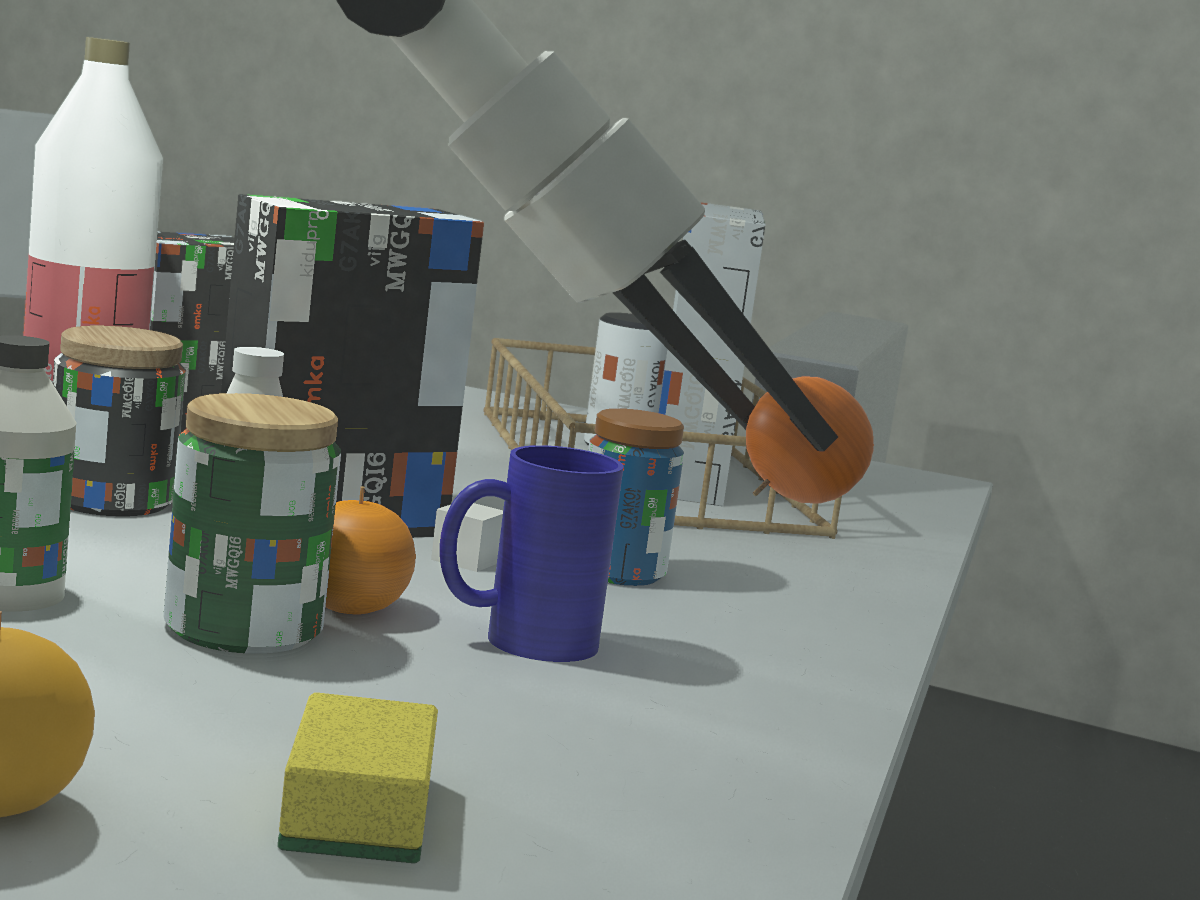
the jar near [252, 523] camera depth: 94 centimetres.
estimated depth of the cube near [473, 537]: 117 centimetres.
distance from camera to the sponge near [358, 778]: 73 centimetres.
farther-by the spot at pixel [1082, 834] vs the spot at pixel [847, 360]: 62 centimetres.
